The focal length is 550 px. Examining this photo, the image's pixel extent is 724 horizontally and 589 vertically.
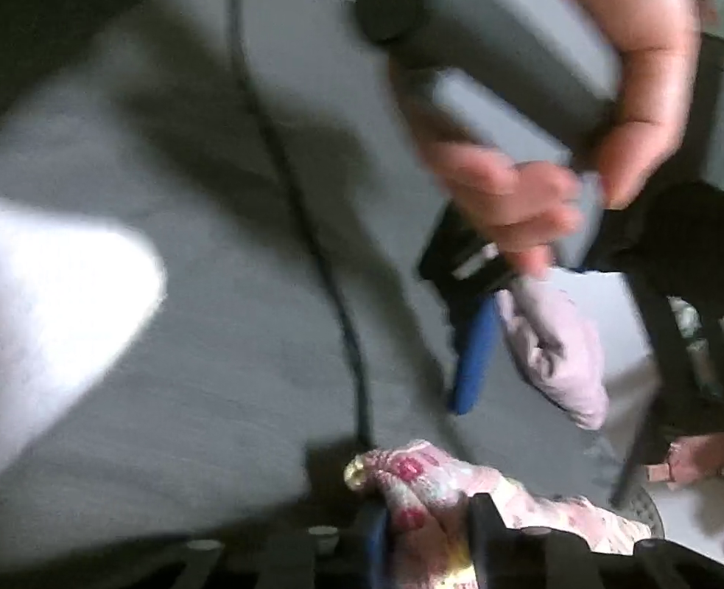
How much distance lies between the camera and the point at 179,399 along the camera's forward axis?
0.423ft

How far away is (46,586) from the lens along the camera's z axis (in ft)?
0.259

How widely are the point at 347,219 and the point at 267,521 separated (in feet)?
0.536

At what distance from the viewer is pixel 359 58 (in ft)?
1.527

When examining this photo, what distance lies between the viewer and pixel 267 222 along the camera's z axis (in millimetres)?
203

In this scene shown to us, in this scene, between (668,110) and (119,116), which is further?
(119,116)

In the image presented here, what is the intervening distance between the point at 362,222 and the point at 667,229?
17.3 cm

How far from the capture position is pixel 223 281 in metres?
0.167

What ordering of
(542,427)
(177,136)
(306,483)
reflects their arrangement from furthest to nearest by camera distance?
1. (542,427)
2. (177,136)
3. (306,483)

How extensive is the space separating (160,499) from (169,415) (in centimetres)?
2.2

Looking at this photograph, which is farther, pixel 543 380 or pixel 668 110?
pixel 543 380

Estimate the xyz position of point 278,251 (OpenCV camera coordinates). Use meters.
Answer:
(-0.031, -0.016, 0.200)

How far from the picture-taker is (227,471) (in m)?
0.129

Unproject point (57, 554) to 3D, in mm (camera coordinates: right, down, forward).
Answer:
(-60, 46, 84)

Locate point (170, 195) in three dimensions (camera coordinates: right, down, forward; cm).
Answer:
(-6.1, -3.2, 16.5)

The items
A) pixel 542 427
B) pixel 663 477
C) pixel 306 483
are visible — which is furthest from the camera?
pixel 663 477

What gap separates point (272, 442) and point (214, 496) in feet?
0.093

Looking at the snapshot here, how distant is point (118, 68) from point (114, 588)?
0.558ft

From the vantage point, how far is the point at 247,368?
0.510 feet

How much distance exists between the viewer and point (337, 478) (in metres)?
0.160

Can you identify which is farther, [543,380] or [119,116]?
[543,380]

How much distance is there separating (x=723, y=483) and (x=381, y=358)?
1.552 metres

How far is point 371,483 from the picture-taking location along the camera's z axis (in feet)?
0.414
